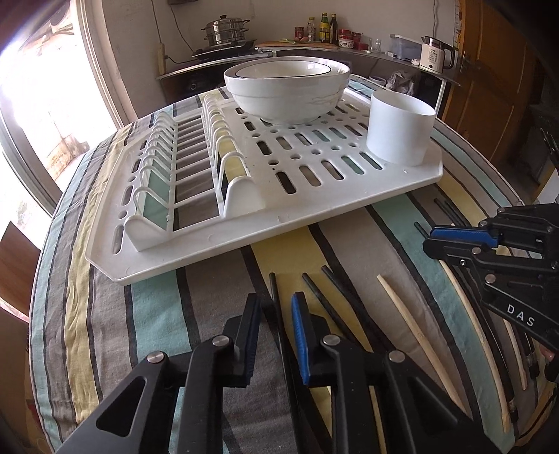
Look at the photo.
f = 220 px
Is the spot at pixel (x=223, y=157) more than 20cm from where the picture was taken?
nope
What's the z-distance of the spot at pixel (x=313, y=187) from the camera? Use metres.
It's roughly 0.171m from the lens.
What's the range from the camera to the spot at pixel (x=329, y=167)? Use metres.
Somewhere near 0.187m.
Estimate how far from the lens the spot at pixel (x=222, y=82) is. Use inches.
Around 41.4in.
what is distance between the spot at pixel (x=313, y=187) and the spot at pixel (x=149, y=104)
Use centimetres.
Looks like 137.6cm.
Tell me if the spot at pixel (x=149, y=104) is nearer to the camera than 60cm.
nope
